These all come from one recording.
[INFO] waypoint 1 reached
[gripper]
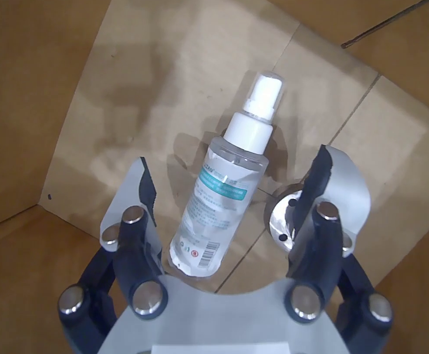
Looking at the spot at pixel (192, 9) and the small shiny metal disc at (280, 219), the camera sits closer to the spot at pixel (192, 9).
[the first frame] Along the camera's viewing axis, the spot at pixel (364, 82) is 123 millimetres out.
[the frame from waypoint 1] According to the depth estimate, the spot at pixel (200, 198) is 127 millimetres from the camera.
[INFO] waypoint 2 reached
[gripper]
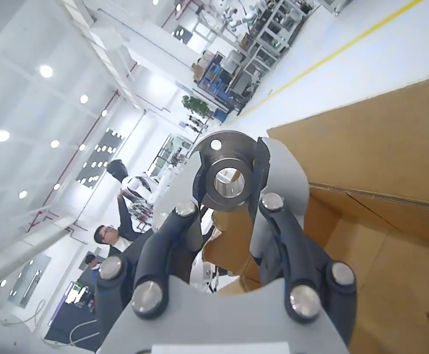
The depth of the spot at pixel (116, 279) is 71 millimetres.
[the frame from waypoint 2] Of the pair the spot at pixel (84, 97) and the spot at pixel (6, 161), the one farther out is the spot at pixel (84, 97).
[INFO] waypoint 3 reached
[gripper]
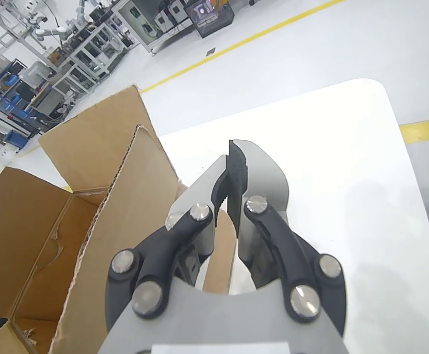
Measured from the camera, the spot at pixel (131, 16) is 2899 millimetres away.
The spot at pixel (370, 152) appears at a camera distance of 290 millimetres.
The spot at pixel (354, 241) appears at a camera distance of 258 millimetres.
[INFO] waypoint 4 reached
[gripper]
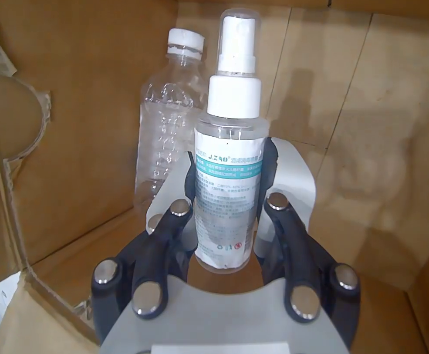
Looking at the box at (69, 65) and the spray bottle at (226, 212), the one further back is the box.
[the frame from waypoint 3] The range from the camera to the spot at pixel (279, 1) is 1949 millimetres.
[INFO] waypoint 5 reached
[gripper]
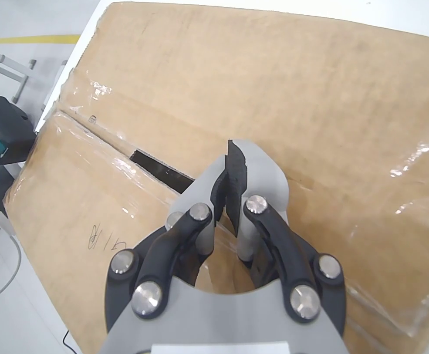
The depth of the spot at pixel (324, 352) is 49 millimetres.
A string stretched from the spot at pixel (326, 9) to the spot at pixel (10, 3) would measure 5004 millimetres.
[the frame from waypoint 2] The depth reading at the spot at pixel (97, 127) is 7233 millimetres.
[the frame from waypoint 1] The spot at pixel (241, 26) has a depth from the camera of 122 millimetres.
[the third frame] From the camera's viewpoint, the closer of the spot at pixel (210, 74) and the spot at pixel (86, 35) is the spot at pixel (210, 74).
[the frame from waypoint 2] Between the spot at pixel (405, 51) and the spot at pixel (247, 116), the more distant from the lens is the spot at pixel (247, 116).
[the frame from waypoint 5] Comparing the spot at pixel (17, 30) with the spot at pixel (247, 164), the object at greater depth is the spot at pixel (17, 30).
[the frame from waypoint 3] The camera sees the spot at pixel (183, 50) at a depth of 2698 millimetres.
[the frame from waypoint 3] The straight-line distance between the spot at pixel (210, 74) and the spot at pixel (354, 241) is 2056 millimetres.
